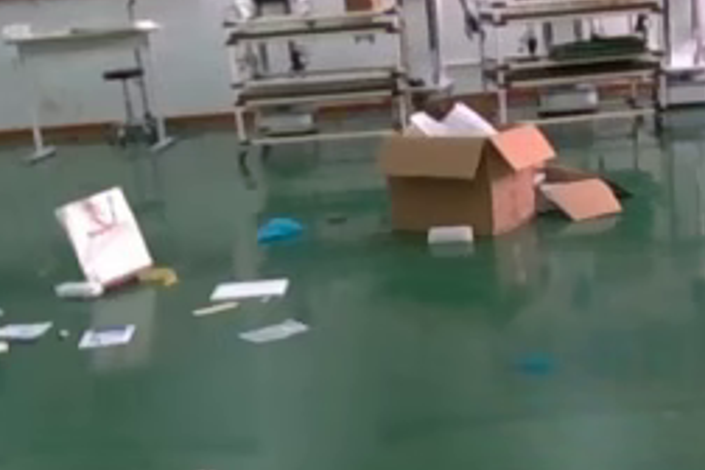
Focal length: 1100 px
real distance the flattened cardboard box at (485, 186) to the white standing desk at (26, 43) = 376.3cm
